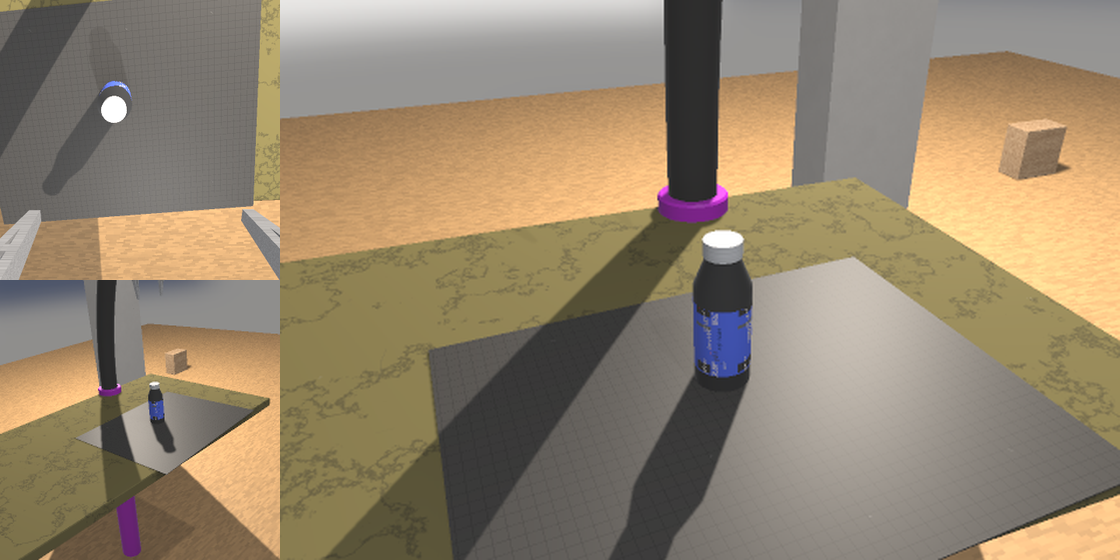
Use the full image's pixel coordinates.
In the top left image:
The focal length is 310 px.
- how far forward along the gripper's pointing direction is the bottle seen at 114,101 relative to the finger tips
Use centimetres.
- 24.6 cm
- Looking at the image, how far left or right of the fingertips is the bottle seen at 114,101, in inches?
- left 0.5 in
